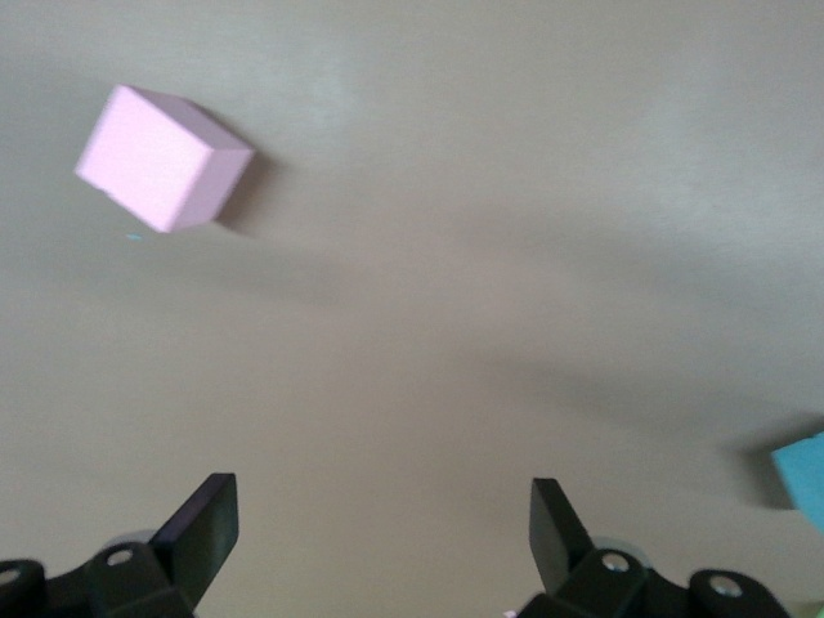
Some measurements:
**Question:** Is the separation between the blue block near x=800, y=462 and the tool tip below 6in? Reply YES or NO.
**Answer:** NO

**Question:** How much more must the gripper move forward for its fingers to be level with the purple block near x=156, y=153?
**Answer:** 4.9in.

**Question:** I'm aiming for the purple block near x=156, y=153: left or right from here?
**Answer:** That's left.

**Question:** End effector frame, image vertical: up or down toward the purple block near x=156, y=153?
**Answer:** Up.

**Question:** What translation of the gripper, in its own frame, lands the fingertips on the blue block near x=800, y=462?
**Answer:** It's 11.2in to the right, 2.4in down and 7.3in forward.

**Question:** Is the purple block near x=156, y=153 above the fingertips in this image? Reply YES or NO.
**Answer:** YES.

